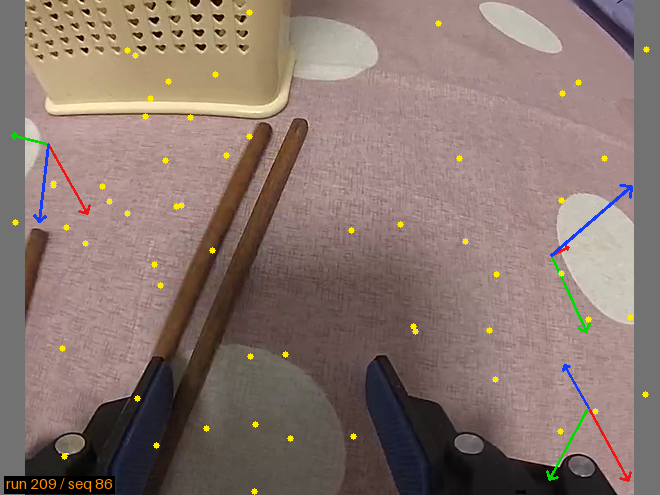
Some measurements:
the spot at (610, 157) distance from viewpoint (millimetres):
200
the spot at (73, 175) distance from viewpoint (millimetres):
156
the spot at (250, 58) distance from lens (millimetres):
153
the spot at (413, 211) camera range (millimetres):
162
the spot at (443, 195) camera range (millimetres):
167
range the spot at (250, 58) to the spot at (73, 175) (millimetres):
94
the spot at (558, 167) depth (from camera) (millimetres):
187
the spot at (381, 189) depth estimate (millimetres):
166
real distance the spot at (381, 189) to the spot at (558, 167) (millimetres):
103
